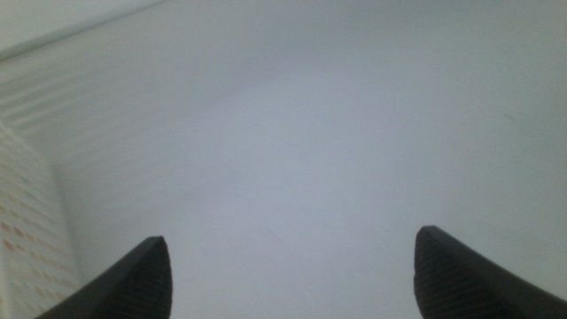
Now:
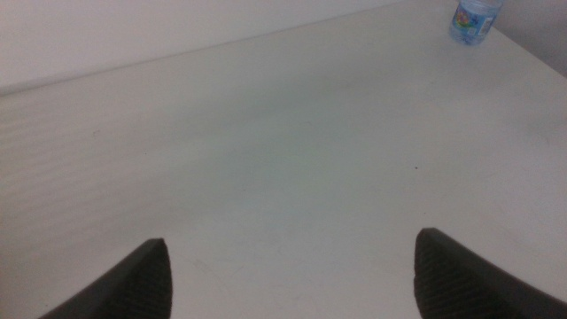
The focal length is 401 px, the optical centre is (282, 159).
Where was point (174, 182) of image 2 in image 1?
[244, 143]
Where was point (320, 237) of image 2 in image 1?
[406, 209]
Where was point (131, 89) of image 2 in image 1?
[187, 28]
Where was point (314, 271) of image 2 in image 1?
[401, 249]
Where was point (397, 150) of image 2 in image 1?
[498, 97]
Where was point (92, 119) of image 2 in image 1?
[151, 67]
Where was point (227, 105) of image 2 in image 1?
[294, 43]
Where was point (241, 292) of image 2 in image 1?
[323, 271]
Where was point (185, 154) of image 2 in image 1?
[253, 109]
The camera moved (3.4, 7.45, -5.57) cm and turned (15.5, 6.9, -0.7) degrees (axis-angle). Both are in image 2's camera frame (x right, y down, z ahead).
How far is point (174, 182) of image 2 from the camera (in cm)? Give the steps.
Match in image 1: (244, 143)
Lens distortion: small
With the camera's turn undone = (244, 143) rotated by (-15.5, -6.9, 0.7) degrees = (192, 253)
Shift in y = 253 − 182 = 71 px
Pixels from centre = 253 − 159 = 94 px
Depth = (focal length × move down − pixels from centre × move ahead) / shift = (401 × 7.45 − 94 × (-5.57)) / 71 = (2987.45 − (-523.58)) / 71 = 3511.03 / 71 = 49.5 cm
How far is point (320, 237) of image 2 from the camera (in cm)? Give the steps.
Match in image 1: (406, 209)
Lens distortion: small
With the camera's turn undone = (406, 209) rotated by (-15.5, -6.9, 0.7) degrees = (360, 324)
Shift in y = 324 − 237 = 87 px
Pixels from centre = 324 − 159 = 165 px
Depth = (focal length × move down − pixels from centre × move ahead) / shift = (401 × 7.45 − 165 × (-5.57)) / 87 = (2987.45 − (-919.05)) / 87 = 3906.5 / 87 = 44.9 cm
